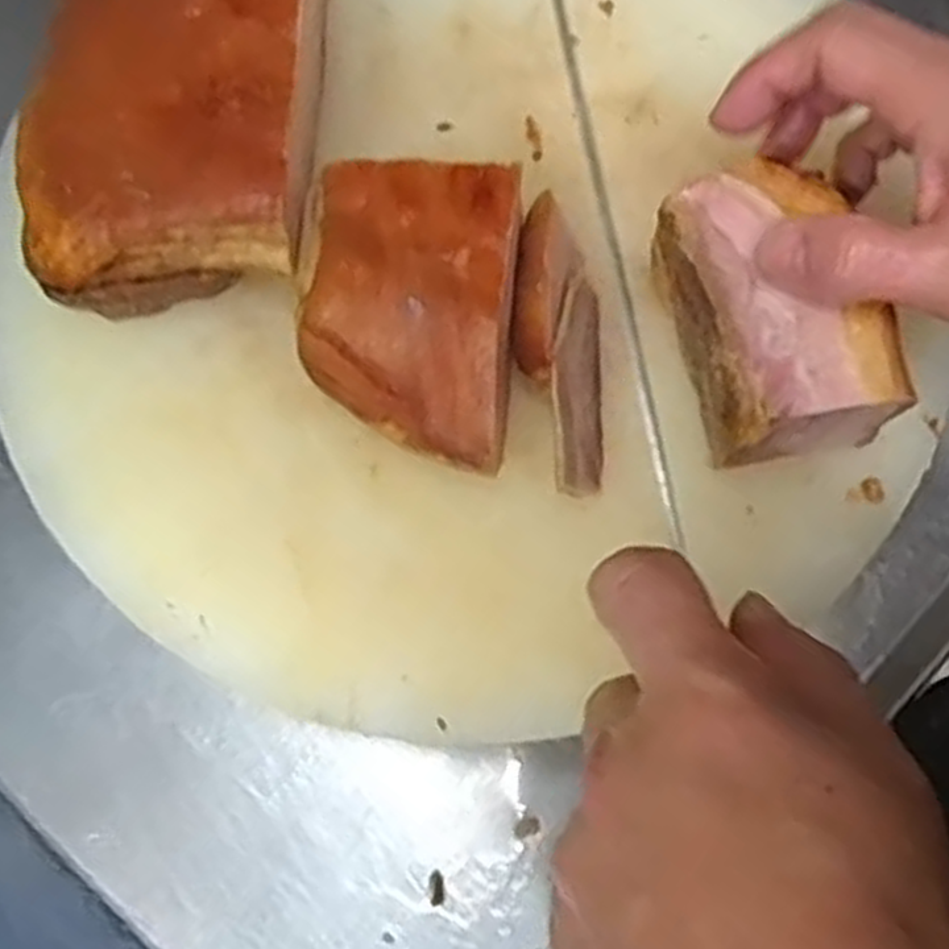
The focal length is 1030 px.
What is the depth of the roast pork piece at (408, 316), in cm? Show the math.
Edge pixels: (412, 159), (414, 449)
Real span ~ 10.0 cm
Apparent span = sqrt((414 - 412)**2 + (449 - 159)**2) = 290 px
Depth = focal length * real span / apparent span = 1030 * 10.0 / 290 = 35.5 cm
